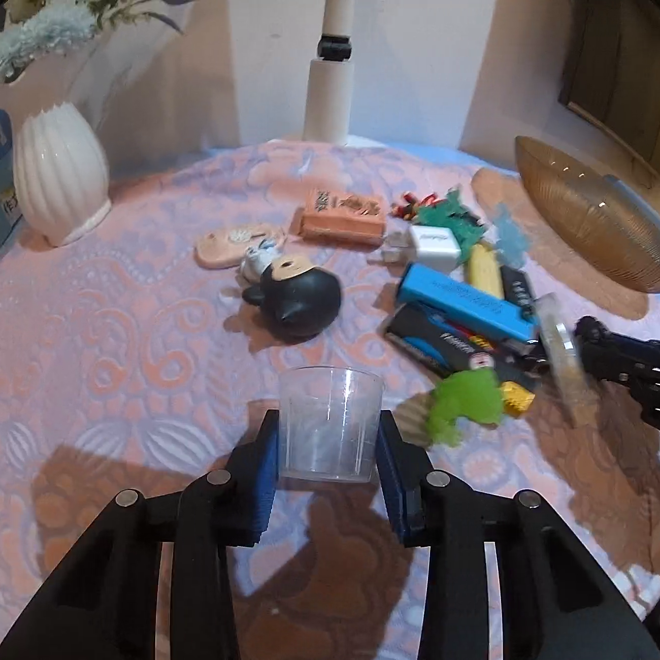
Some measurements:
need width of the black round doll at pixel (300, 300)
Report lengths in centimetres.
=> 4.0 cm
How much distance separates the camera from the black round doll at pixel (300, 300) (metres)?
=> 0.129 m
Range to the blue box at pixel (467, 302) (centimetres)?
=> 14.8 cm
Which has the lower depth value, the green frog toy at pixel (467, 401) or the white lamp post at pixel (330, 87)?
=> The green frog toy
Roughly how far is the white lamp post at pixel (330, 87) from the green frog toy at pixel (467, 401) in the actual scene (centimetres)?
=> 30.3 cm
